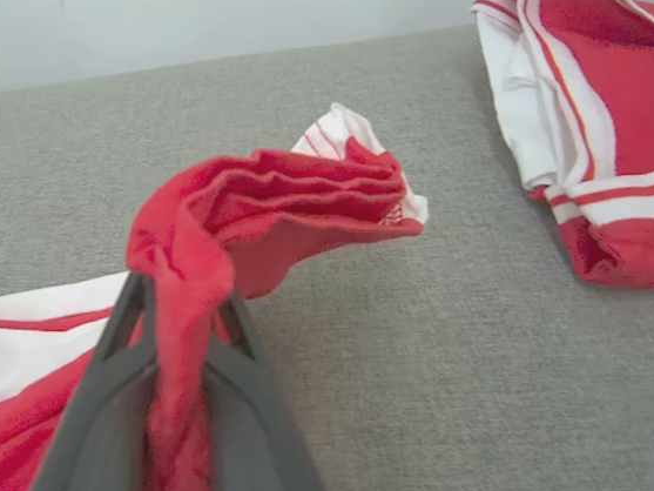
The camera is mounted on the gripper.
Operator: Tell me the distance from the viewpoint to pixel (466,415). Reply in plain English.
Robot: 19.1 cm from the camera.
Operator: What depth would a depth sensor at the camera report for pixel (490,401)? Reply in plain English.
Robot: I'd say 19.4 cm.
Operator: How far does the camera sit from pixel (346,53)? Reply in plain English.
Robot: Maybe 35.5 cm.
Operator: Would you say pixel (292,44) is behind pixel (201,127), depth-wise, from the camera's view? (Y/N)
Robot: Y
